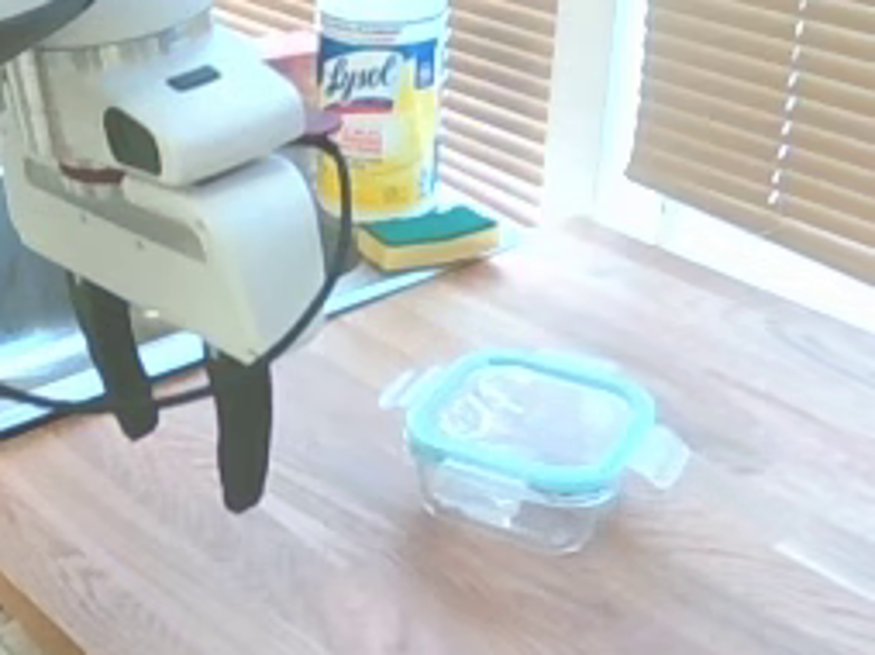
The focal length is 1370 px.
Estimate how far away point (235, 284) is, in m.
0.518
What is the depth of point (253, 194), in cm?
51.4
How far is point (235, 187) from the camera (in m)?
0.512
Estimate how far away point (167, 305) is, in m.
0.577
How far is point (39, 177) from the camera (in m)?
0.627
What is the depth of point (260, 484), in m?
0.626
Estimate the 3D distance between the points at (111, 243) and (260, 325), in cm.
10.2
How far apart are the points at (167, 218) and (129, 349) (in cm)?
12.7
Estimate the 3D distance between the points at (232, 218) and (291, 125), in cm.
4.4
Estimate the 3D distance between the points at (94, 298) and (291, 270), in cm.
15.2
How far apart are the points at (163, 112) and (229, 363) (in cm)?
11.6
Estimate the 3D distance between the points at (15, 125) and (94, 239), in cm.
6.6
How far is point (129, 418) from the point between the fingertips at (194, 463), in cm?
4.3
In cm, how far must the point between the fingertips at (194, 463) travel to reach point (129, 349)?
6.4
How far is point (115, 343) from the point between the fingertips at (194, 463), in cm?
6.9
